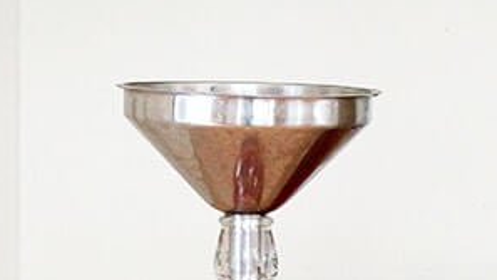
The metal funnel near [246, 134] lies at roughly 133.7cm from the camera.
